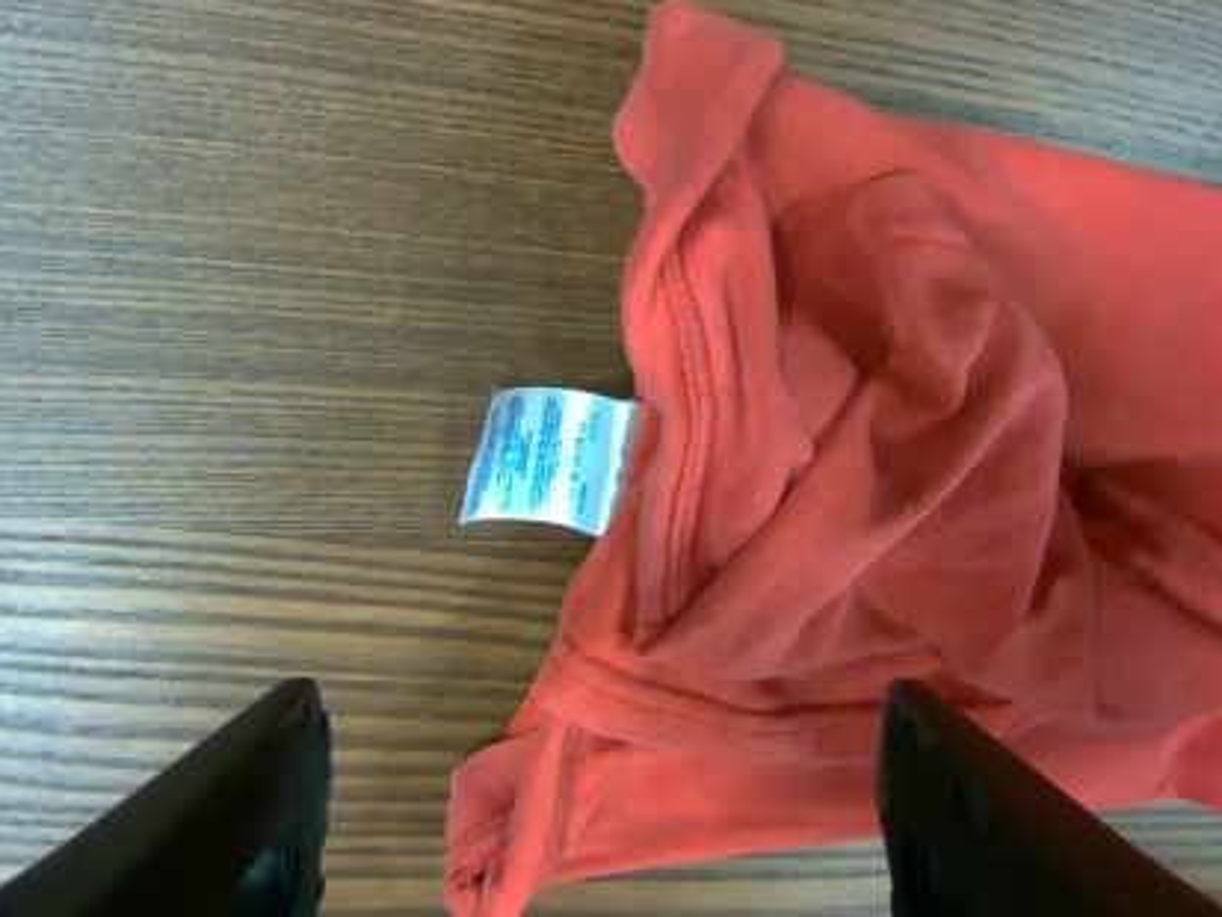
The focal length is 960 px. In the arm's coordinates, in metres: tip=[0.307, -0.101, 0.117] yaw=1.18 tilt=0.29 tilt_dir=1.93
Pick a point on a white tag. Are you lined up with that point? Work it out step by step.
White tag: pixel (560, 433)
Spot straight below the gripper: (484, 392)
Offset right in the image ≈ 0.016 m
Offset up in the image ≈ -0.008 m
Image right, in the arm's axes = (cos(yaw), sin(yaw)) = (cos(1.18), sin(1.18)) = (0.381, 0.925)
Image up, in the arm's axes = (-sin(yaw), cos(yaw)) = (-0.925, 0.381)
Move = offset right × image right + offset up × image up = 0.016 × (0.381, 0.925) + (-0.008) × (-0.925, 0.381) = (0.013, 0.012) m
Target = tip + move = (0.307, -0.101) + (0.013, 0.012) = (0.320, -0.089) m
Distance to move = √(0.013² + 0.012²) = 0.018 m
Lined up (within 0.02 m)? 0.018 < 0.02, so yes
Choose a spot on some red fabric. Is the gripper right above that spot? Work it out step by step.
Red fabric: pixel (1093, 448)
Spot straight below the gripper: (484, 392)
Offset right in the image ≈ 0.154 m
Offset up in the image ≈ -0.020 m
Image right, in the arm's axes = (cos(yaw), sin(yaw)) = (cos(1.18), sin(1.18)) = (0.381, 0.925)
Image up, in the arm's axes = (-sin(yaw), cos(yaw)) = (-0.925, 0.381)
Move = offset right × image right + offset up × image up = 0.154 × (0.381, 0.925) + (-0.020) × (-0.925, 0.381) = (0.077, 0.135) m
Target = tip + move = (0.307, -0.101) + (0.077, 0.135) = (0.384, 0.034) m
Distance to move = √(0.077² + 0.135²) = 0.155 m
Lined up (within 0.02 m)? 0.155 ≥ 0.02, so no
